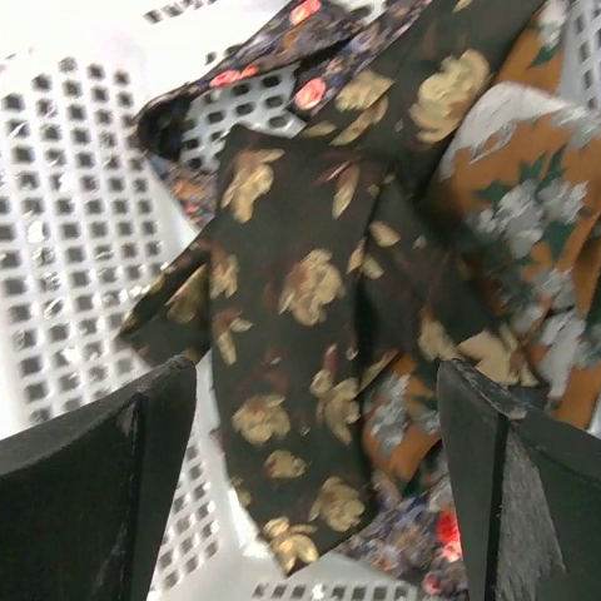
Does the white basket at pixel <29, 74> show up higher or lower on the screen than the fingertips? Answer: Higher
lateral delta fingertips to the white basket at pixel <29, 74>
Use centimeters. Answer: Left: 11.7 cm
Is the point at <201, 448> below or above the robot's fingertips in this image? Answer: Below
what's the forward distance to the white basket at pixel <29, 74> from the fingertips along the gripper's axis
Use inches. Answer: About 5.2 in
